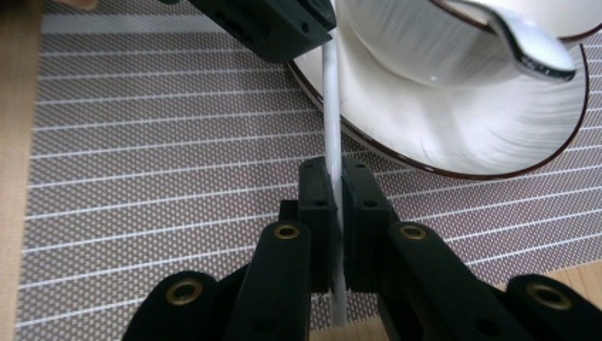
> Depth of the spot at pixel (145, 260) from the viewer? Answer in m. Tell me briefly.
It's about 0.123 m away.
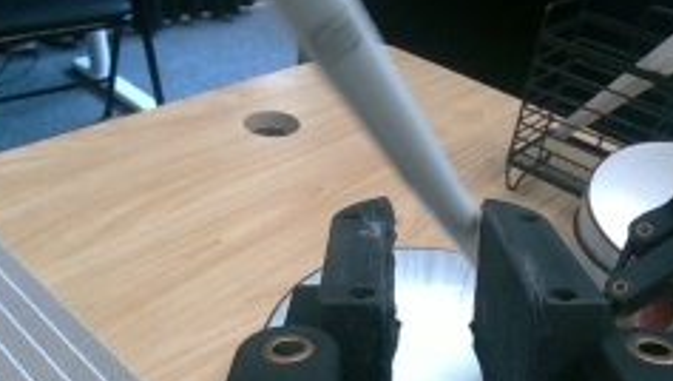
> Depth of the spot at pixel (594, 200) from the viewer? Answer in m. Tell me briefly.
It's about 0.333 m away.
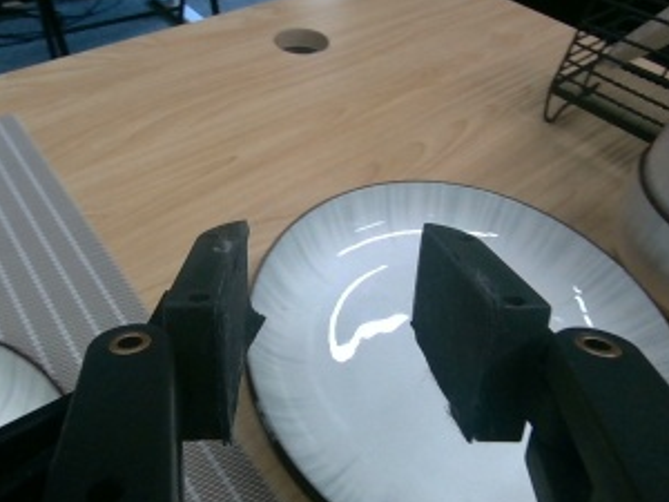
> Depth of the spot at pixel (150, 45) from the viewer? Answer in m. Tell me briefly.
It's about 0.404 m away.
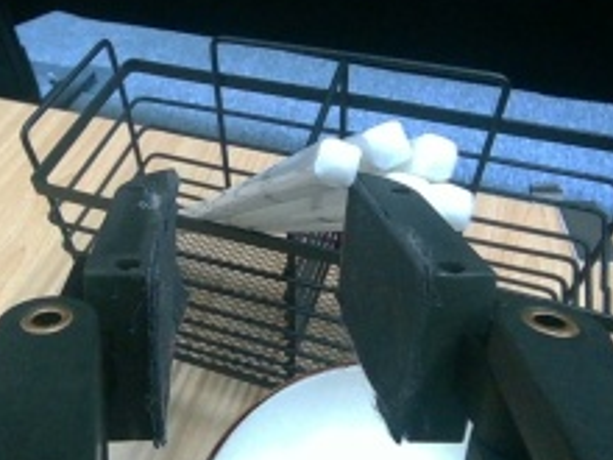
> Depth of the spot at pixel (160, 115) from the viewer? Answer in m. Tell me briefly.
It's about 1.225 m away.
